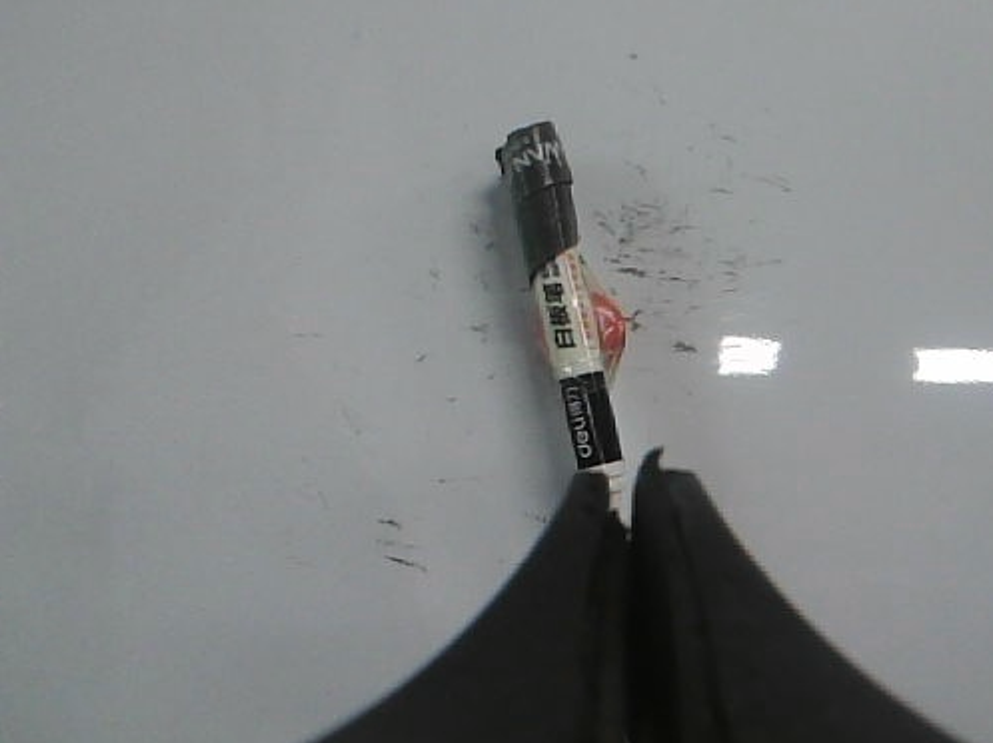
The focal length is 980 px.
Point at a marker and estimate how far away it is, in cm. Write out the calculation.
Location: (532, 162)
Opposite edges: (530, 127), (622, 485)
Span in pixels = √((622 − 530)² + (485 − 127)²) = 370 px
True span ≈ 11.5 cm
Depth = focal length × true span ÷ span in pixels = 980 × 11.5 ÷ 370 = 30.5 cm
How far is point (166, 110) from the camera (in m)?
0.33
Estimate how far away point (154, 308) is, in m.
0.33
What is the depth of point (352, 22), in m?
0.34
